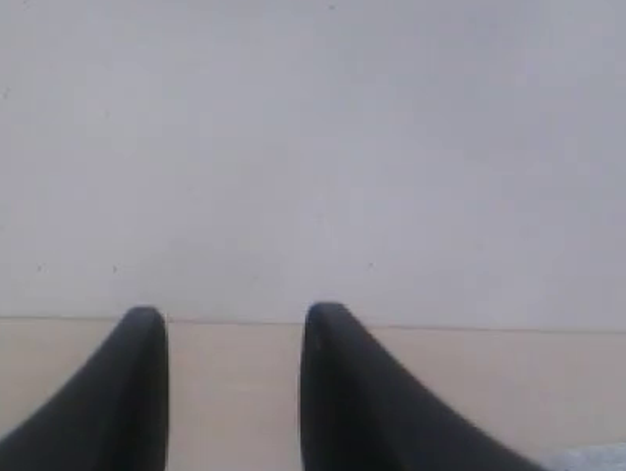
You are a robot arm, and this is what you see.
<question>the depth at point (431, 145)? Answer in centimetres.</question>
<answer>56.7</answer>
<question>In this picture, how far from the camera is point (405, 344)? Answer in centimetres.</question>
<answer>68.1</answer>
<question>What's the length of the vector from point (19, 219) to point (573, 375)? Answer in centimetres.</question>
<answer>50.4</answer>
